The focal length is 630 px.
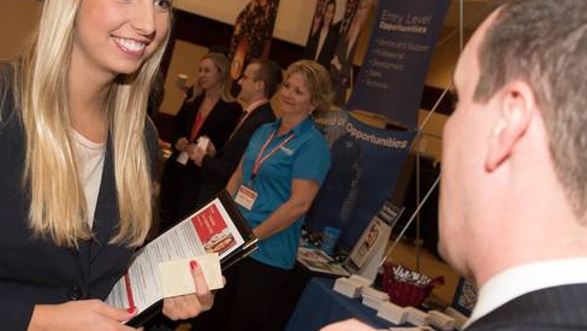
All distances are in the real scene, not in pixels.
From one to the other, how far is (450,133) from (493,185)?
0.36ft

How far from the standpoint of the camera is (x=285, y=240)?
11.4 ft

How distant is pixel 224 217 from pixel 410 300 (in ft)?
5.33

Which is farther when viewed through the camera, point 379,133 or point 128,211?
point 379,133

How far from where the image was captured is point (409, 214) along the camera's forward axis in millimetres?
10809

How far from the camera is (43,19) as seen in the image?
155 centimetres

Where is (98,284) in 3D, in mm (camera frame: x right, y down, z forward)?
(-488, 297, 1615)

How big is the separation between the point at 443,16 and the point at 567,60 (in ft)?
10.0

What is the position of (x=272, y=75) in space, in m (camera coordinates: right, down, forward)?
(-0.15, -0.64, 4.51)

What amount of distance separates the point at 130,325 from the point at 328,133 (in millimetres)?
3076

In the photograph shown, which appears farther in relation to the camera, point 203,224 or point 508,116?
point 203,224

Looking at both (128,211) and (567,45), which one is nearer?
(567,45)

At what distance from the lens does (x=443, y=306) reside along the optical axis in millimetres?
3284

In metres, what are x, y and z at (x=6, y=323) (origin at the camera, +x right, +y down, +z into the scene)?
(-0.61, 0.34, 1.40)

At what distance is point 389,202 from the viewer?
3584mm

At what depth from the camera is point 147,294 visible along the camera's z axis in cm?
155

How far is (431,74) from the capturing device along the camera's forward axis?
11544 millimetres

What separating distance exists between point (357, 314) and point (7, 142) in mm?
1791

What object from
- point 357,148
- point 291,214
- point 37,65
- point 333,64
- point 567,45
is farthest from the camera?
point 333,64

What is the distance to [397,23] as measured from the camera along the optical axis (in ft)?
13.0

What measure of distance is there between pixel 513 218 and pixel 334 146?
3.68 meters

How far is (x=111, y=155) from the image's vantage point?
5.57 feet

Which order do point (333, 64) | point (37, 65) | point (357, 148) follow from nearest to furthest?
1. point (37, 65)
2. point (357, 148)
3. point (333, 64)
